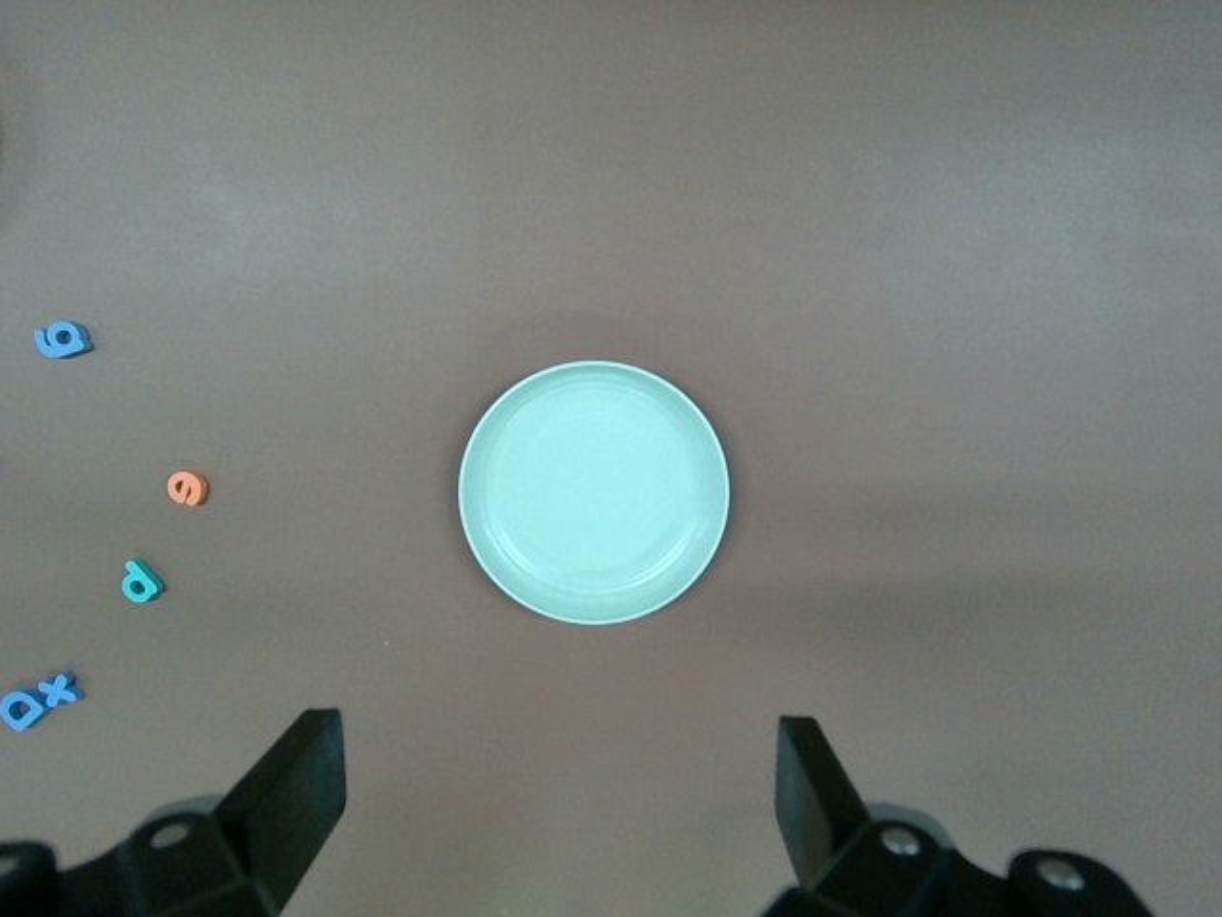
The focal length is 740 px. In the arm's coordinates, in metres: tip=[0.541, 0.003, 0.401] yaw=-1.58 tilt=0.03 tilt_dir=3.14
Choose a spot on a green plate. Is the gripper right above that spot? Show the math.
Green plate: at (596, 478)
Spot straight below the gripper: (596, 461)
Error right in the picture ≈ 0.000 m
Error up in the picture ≈ -0.013 m
Picture right, in the arm's axes = (cos(yaw), sin(yaw)) = (cos(-1.58), sin(-1.58)) = (-0.009, -1.000)
Picture up, in the arm's axes = (-sin(yaw), cos(yaw)) = (1.000, -0.009)
Move = error right * picture right + error up * picture up = 0.000 * (-0.009, -1.000) + (-0.013) * (1.000, -0.009) = (-0.013, 0.000) m
New position = tip + move = (0.541, 0.003) + (-0.013, 0.000) = (0.528, 0.003) m
Length of the move = sqrt((-0.013)^2 + 0.000^2) = 0.013 m
Lined up (within 0.02 m)? 0.013 < 0.02, so yes
